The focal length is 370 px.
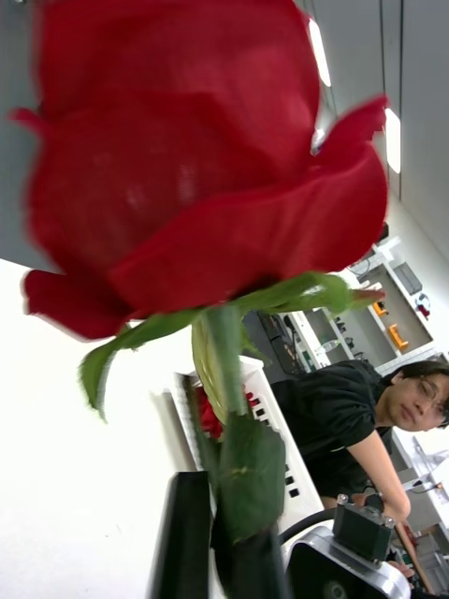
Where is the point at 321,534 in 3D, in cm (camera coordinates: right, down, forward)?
(4.2, 10.1, 15.6)

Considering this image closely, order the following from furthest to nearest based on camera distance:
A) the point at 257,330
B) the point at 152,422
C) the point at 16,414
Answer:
the point at 257,330 > the point at 152,422 > the point at 16,414

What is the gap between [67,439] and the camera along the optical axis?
16.72 inches

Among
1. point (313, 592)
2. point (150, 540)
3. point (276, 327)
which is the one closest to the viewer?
point (313, 592)

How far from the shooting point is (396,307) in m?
5.49

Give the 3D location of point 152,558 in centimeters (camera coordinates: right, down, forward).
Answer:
(-8.5, 31.6, 44.3)

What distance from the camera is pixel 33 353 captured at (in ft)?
1.46

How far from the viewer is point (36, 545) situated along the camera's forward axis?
1.098ft

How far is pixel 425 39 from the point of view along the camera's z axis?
3.39 metres

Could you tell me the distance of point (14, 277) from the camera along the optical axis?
48.1cm

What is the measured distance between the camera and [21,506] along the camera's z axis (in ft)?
1.11

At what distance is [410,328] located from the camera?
5318mm

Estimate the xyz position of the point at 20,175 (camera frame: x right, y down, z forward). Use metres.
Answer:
(-1.080, -0.664, 1.941)

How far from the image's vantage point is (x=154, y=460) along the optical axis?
542mm

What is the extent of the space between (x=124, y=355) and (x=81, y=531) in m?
0.28

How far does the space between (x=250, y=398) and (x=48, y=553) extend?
0.54 m

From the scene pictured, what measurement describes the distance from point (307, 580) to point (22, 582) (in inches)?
11.52

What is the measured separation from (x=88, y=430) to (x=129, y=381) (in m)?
0.13

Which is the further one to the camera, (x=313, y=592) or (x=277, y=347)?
(x=277, y=347)

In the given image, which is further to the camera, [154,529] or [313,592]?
[154,529]

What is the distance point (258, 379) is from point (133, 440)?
1.253 feet

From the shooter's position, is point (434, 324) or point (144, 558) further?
point (434, 324)

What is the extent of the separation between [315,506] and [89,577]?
0.51m
